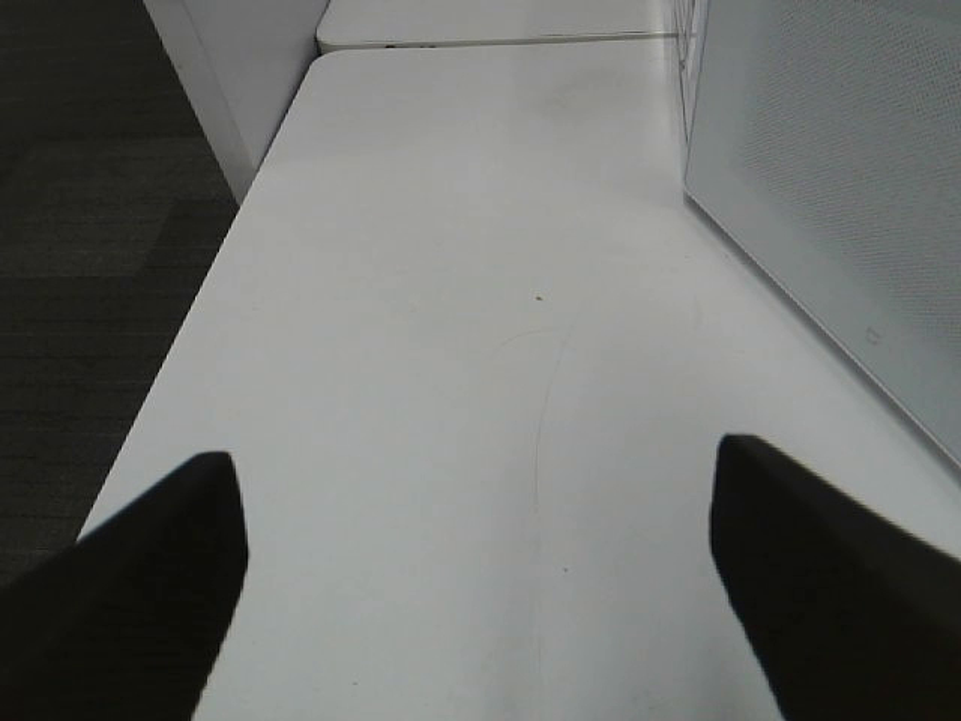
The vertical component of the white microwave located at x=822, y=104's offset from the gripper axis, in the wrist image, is 44 millimetres up.
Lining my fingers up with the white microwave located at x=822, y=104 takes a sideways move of 175 millimetres right.
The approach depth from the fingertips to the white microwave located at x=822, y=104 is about 282 millimetres.
